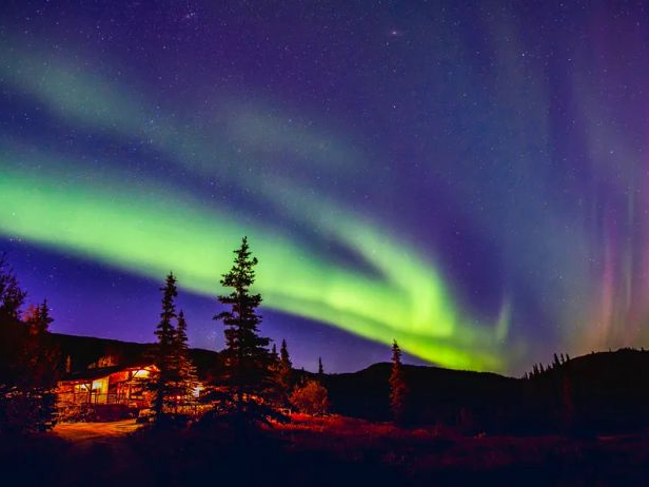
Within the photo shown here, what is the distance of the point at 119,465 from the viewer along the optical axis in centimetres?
2055

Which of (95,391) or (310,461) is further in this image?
(95,391)

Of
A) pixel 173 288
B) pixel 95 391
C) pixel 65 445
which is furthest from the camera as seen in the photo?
pixel 95 391

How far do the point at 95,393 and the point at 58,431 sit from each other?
67.6 feet

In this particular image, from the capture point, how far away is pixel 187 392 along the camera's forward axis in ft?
106

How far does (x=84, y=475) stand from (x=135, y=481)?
6.89ft

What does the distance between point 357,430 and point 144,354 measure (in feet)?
65.0

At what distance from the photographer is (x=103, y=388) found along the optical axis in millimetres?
51110

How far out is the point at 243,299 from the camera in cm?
2578

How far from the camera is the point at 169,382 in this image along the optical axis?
31308 mm

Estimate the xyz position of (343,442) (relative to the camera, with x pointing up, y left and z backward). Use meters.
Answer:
(-13.26, -1.29, -31.23)

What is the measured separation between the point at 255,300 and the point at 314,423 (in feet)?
81.1

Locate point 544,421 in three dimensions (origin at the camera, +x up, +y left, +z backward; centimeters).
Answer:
(-2724, -3360, -7156)

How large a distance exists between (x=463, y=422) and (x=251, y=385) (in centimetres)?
3937

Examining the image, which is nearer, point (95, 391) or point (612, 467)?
point (612, 467)

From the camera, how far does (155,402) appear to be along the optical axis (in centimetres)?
3051

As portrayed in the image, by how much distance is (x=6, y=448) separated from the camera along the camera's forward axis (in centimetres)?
1975

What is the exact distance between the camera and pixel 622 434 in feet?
169

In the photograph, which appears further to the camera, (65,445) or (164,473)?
(65,445)

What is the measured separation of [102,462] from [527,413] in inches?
2980

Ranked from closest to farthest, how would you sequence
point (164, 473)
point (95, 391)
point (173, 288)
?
point (164, 473)
point (173, 288)
point (95, 391)

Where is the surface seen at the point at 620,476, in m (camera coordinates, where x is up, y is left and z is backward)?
(-11.95, -15.10, -23.87)

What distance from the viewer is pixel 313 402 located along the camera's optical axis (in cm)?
6114
